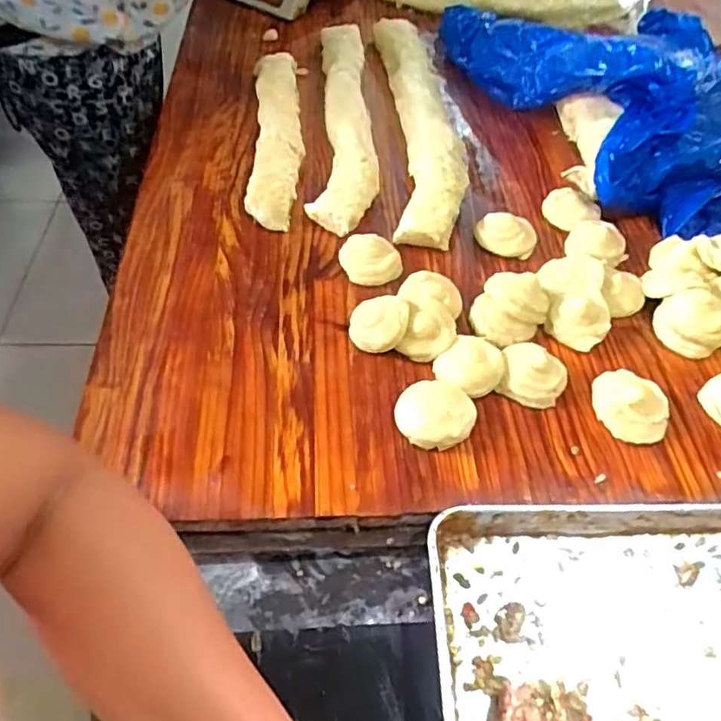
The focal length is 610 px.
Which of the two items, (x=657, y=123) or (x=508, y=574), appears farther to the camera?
(x=657, y=123)

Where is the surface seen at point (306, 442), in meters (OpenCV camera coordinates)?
(-0.057, 0.087, 0.654)

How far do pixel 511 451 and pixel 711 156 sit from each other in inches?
24.01

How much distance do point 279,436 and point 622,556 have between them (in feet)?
1.232

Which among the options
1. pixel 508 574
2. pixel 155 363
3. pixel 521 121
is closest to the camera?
pixel 508 574

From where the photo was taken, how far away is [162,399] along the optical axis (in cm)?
68.5

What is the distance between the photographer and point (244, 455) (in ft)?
2.122

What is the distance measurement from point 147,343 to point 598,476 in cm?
52.2

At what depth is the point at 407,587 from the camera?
62.3cm

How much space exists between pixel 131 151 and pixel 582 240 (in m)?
0.797

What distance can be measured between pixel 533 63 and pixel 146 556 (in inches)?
41.16

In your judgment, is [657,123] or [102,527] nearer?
[102,527]

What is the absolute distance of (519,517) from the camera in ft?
2.006

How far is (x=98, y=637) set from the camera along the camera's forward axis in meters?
0.295

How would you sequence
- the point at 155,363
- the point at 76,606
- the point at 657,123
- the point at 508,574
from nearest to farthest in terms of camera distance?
the point at 76,606
the point at 508,574
the point at 155,363
the point at 657,123

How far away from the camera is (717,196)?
91.8cm

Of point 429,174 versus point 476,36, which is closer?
point 429,174

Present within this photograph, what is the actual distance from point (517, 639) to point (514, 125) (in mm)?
852

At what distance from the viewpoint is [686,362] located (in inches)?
29.37

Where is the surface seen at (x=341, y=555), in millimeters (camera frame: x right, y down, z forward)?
(-19, 200, 632)

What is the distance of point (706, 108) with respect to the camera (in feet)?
3.091

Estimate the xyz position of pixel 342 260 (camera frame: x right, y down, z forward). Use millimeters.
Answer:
(-24, -135, 820)

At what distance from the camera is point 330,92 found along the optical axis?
3.388 ft
